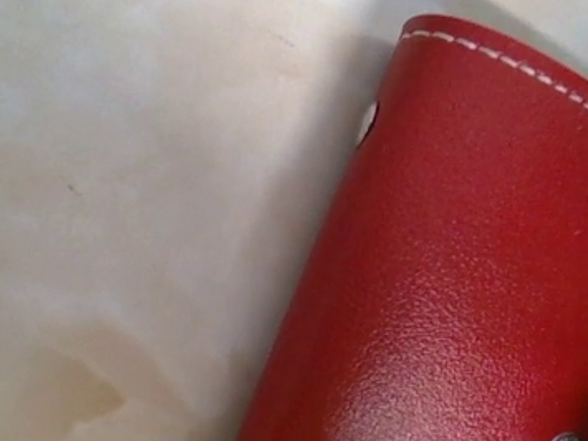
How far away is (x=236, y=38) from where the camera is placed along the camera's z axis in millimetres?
88

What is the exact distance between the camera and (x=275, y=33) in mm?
91

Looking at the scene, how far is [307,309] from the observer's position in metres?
0.09

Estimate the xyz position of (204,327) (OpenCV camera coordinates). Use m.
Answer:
(-0.013, 0.015, 0.090)

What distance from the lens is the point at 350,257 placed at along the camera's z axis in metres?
0.09

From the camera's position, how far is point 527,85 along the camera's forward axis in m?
0.09

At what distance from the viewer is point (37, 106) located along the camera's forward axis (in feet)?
0.25

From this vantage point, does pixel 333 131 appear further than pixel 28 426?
Yes

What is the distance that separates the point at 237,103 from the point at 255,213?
15 mm

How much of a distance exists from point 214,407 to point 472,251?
0.138 feet

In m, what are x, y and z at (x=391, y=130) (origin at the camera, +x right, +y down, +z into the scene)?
(0.013, -0.012, 0.088)

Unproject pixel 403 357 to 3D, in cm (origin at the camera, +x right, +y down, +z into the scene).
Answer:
(1.5, 1.9, 8.8)

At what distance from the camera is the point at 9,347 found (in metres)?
0.08

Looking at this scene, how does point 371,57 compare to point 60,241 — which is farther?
point 371,57

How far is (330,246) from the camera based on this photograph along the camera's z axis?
8.9 cm

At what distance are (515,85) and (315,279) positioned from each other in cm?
3.7

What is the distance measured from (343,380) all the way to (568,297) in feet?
0.12

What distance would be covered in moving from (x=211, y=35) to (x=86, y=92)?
1.8 centimetres

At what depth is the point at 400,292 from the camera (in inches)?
3.45
